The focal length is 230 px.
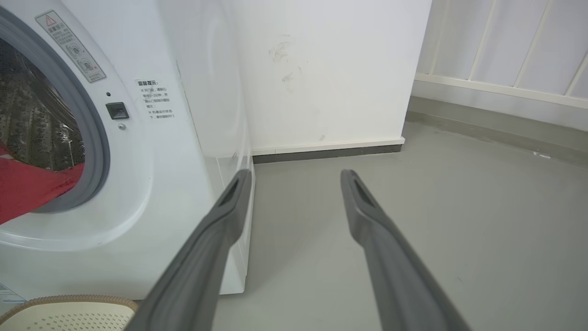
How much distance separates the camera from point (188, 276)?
6.2 cm

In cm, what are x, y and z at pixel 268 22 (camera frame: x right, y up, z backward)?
(-7.8, 47.0, -75.3)

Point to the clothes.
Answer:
(28, 189)

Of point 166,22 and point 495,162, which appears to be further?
point 495,162

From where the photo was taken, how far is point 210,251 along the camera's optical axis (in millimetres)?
70

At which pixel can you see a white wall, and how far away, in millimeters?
(331, 68), 843 millimeters

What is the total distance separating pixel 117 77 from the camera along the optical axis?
10.76 inches

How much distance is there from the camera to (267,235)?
0.713 meters

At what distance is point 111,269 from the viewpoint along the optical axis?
1.476 feet

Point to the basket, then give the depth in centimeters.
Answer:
(68,304), 41.6 centimeters

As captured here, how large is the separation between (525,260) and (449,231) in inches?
7.32

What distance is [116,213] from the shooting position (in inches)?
15.51

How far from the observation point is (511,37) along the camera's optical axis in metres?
1.059

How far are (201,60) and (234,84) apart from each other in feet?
0.940

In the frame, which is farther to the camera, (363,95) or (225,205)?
(363,95)

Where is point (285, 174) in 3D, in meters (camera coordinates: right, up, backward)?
(-0.030, -0.048, -0.982)

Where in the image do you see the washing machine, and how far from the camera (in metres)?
[183, 183], 0.344 metres

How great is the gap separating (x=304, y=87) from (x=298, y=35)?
0.178m

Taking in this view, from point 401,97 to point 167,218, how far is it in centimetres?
91.7

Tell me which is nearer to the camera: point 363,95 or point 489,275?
point 489,275

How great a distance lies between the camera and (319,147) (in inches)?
39.78
